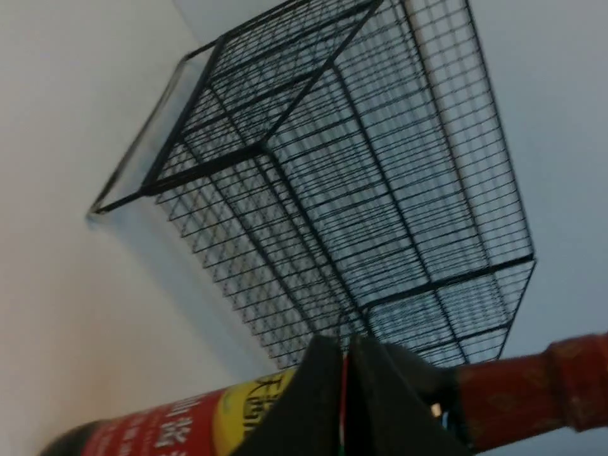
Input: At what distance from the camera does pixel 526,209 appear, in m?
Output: 0.661 metres
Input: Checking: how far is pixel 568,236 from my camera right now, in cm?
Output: 68.2 centimetres
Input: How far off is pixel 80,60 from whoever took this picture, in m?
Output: 0.373 metres
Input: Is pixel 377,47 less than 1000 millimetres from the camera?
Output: Yes
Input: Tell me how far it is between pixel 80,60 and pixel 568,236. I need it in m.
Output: 0.568 metres
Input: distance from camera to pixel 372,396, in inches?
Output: 3.5 inches
